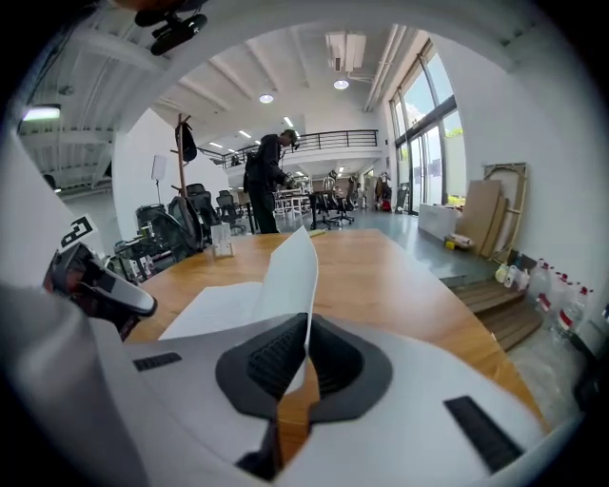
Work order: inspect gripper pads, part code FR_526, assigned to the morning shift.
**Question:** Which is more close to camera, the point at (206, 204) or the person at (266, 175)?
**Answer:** the person at (266, 175)

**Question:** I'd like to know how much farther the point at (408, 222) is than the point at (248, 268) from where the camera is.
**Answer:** approximately 2.56 m

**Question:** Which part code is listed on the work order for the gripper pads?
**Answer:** The part code listed is FR_526.

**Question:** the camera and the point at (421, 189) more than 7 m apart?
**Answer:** no

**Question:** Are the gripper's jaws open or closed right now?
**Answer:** The jaws look nearly closed, with a sheet of white paper between them.

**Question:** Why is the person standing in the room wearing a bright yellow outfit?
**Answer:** They're actually wearing dark clothes.

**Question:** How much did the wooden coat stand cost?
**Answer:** I can't tell the coat stand's price from a photo.

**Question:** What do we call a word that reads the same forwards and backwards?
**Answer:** A word that reads the same in both directions is called a palindrome.

